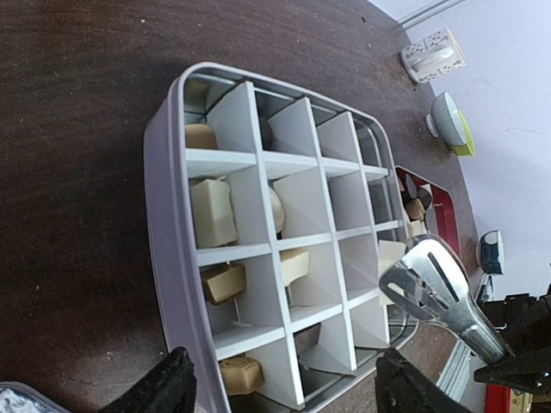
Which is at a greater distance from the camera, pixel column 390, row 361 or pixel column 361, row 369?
Pixel column 361, row 369
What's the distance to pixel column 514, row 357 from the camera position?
~166 mm
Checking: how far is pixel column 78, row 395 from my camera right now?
~101 mm
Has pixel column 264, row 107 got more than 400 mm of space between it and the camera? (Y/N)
N
